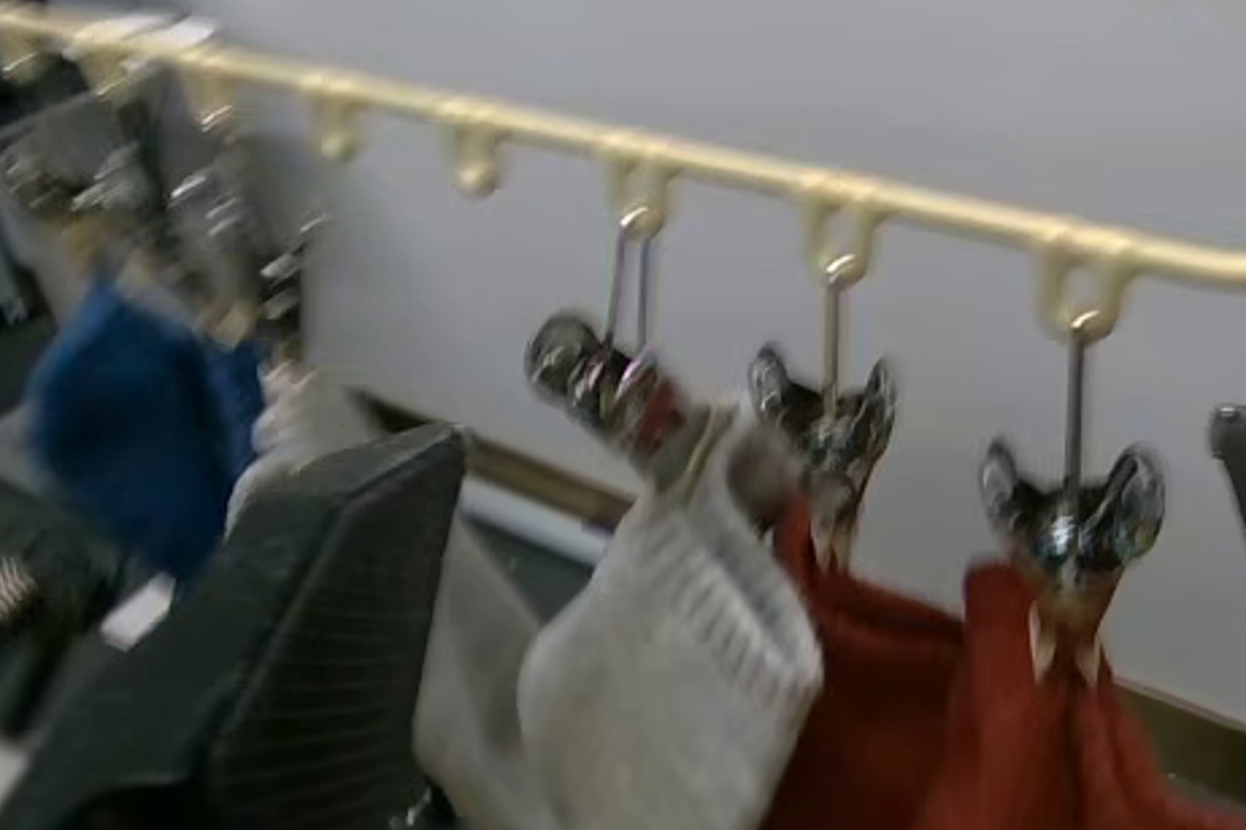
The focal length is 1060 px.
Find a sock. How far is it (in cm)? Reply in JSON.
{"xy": [674, 679], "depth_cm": 21.9}
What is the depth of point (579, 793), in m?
0.234
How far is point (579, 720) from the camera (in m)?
0.231
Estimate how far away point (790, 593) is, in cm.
21.9
